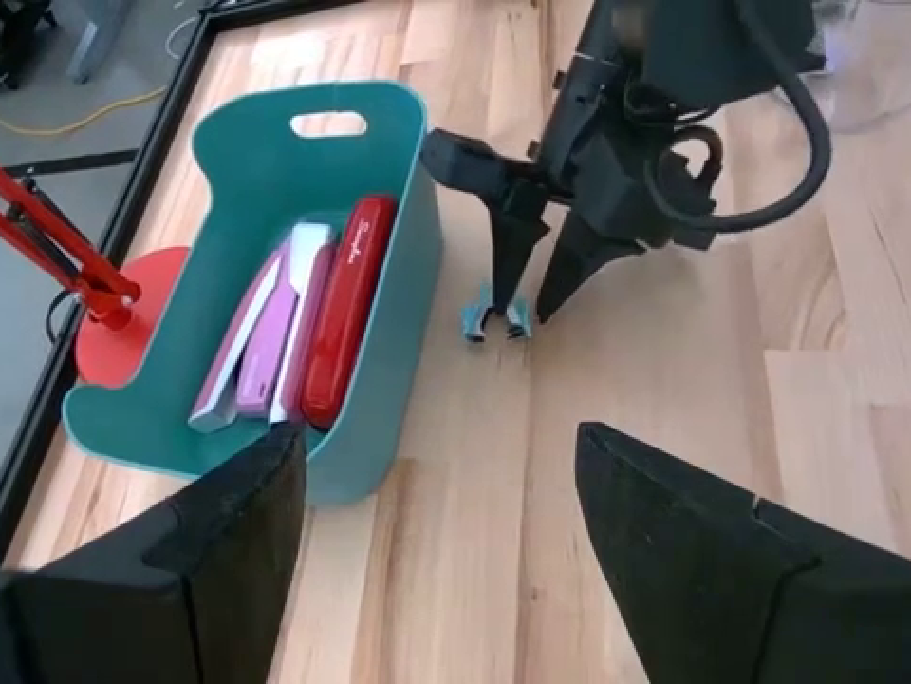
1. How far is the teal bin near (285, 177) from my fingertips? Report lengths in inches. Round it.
16 in.
